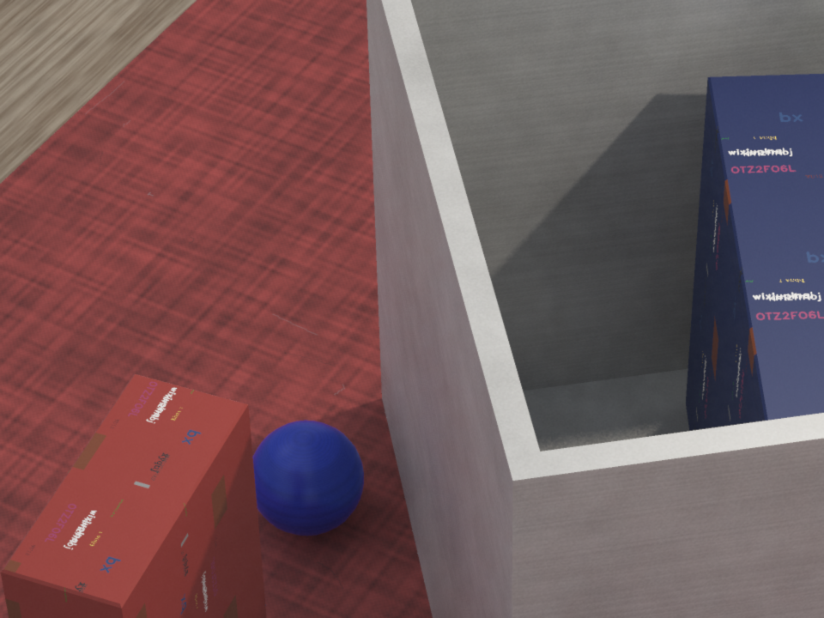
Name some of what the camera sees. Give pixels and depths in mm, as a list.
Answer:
- ball (307, 477): 984 mm

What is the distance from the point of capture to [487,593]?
0.815 metres

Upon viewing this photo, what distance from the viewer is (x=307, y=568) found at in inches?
39.40

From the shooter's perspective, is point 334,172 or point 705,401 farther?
point 334,172

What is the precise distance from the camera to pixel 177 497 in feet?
2.586

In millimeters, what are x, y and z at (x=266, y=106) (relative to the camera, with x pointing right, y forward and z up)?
(-65, 1204, 90)

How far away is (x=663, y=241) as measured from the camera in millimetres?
1023

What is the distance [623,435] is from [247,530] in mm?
241

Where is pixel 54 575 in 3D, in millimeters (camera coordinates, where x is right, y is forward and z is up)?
(-101, 767, -76)

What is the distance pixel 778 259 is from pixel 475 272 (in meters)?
0.131

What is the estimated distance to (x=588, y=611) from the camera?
30.31 inches

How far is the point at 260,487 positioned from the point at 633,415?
0.511 feet

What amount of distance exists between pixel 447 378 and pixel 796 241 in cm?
12.8

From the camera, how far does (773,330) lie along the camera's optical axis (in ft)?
2.789

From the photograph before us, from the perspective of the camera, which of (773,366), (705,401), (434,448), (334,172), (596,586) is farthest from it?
(334,172)

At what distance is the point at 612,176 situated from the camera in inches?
39.22

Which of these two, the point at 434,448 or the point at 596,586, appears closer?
the point at 596,586

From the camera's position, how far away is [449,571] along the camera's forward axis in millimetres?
909
